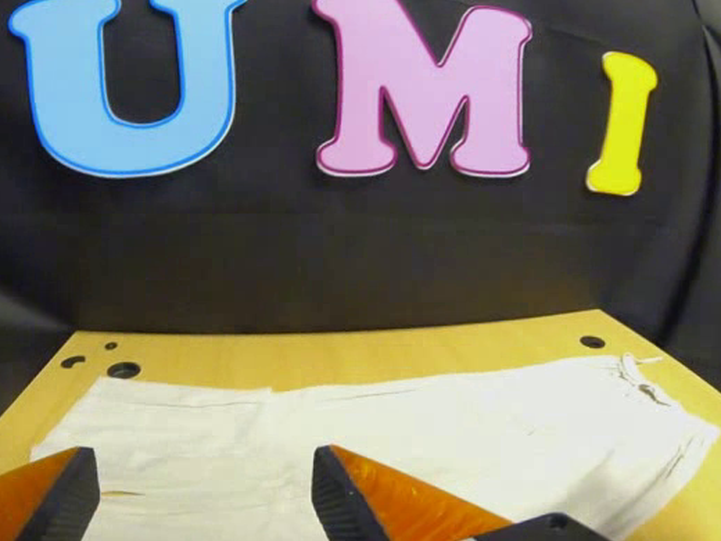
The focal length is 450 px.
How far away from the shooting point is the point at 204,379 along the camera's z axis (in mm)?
615

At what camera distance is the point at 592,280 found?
2.645ft

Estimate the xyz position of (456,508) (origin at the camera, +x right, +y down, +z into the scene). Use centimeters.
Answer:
(3.4, 7.6, 11.1)

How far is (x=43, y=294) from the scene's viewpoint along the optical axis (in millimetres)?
602

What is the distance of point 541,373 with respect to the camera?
0.662m

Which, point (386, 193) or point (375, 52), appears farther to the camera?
point (386, 193)

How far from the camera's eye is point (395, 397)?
1.969 feet

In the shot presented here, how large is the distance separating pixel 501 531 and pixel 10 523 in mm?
123

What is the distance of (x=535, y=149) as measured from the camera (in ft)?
2.122

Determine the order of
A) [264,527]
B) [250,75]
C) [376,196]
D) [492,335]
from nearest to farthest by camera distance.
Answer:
[264,527] < [250,75] < [376,196] < [492,335]

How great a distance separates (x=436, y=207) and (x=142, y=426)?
0.538 meters

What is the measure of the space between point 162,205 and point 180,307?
8.02 inches

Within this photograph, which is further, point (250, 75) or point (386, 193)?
point (386, 193)

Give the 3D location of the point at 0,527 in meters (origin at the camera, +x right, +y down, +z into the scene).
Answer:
(-0.080, 0.077, 0.065)

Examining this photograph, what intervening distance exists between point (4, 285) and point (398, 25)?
0.785 meters

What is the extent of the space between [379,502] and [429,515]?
1.7cm

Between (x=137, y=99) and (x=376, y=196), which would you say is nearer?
(x=137, y=99)

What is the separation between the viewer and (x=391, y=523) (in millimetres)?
104

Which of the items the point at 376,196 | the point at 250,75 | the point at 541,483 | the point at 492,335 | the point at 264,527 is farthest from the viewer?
the point at 492,335

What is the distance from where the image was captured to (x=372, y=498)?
4.68 inches

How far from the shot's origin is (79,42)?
1.369 feet

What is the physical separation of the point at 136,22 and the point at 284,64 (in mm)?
208

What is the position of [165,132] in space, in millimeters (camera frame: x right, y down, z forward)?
(-243, -206, 508)
